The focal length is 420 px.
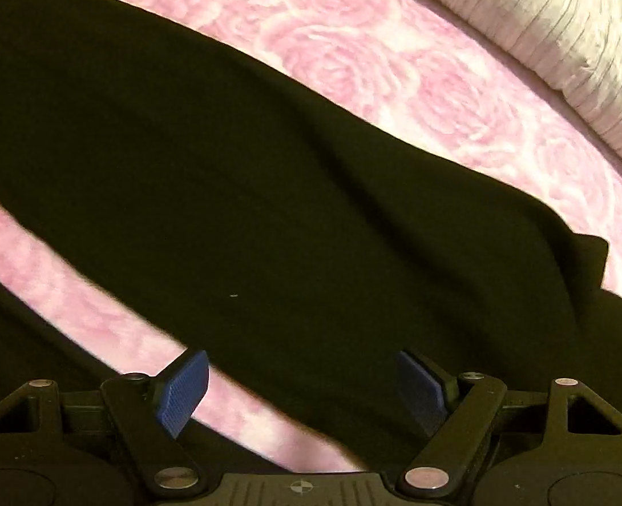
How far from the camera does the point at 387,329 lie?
0.281 metres

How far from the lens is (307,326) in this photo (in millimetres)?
266

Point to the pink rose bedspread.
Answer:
(359, 28)

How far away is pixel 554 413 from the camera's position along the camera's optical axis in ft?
0.240

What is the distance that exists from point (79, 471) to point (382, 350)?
9.33 inches

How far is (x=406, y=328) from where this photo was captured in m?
0.286

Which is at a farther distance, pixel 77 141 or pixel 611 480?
pixel 77 141

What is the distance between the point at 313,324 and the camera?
26.8 centimetres

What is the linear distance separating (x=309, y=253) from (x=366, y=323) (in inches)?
2.33

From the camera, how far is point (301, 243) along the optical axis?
0.930 feet

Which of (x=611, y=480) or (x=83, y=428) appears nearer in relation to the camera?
(x=611, y=480)

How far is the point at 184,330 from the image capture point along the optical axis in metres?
0.246

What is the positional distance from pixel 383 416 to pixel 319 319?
0.246 ft

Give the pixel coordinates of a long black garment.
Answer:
(200, 159)

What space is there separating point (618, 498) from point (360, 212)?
26.8 cm

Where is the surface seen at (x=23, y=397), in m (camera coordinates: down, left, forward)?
(0.031, 0.061, 0.073)

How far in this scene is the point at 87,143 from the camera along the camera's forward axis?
10.50 inches

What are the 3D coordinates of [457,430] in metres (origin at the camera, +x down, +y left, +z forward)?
(0.033, -0.028, 0.073)

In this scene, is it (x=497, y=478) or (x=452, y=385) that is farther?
(x=452, y=385)
